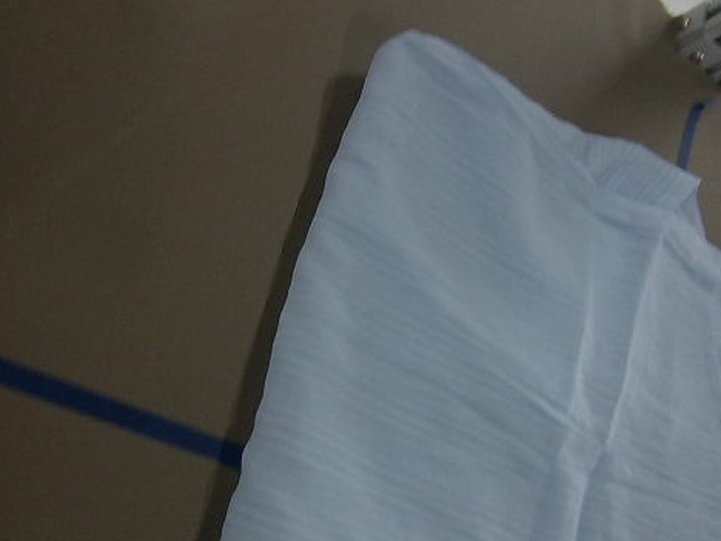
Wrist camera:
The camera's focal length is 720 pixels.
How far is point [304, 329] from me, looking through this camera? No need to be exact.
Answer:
about 33 centimetres
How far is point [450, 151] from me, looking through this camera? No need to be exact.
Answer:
about 38 centimetres
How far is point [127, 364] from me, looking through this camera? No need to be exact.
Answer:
about 29 centimetres
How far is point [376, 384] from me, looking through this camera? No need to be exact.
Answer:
about 34 centimetres
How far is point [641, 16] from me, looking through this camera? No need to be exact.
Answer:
about 50 centimetres
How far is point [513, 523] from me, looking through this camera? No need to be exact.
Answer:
about 36 centimetres
